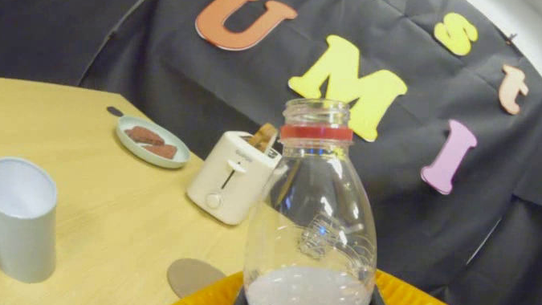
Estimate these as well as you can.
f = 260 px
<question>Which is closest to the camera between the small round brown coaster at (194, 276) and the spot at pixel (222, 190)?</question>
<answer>The small round brown coaster at (194, 276)</answer>
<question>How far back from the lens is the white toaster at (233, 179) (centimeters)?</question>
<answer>43.8 centimeters</answer>
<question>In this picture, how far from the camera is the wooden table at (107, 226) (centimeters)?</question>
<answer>27.0 centimeters</answer>
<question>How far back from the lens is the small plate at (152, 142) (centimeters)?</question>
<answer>59.3 centimeters</answer>
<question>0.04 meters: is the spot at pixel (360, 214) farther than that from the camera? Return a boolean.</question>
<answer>True</answer>
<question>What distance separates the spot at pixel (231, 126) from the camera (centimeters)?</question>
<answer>80.3 centimeters</answer>
